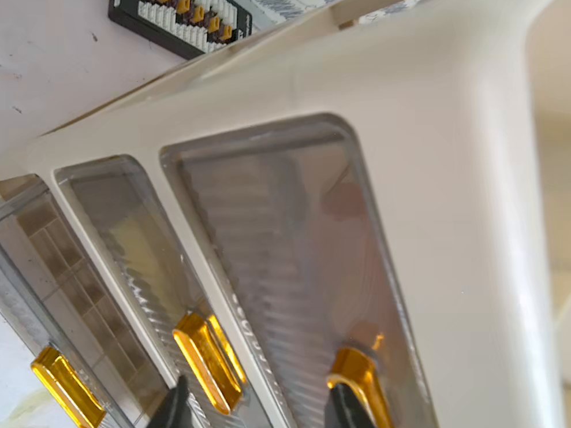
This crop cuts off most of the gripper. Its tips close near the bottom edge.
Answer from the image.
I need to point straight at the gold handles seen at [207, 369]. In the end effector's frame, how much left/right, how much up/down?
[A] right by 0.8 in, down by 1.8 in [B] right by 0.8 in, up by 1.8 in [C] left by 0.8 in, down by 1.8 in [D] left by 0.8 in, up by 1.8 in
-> C
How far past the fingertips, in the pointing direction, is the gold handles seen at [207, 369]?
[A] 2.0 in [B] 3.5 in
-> A
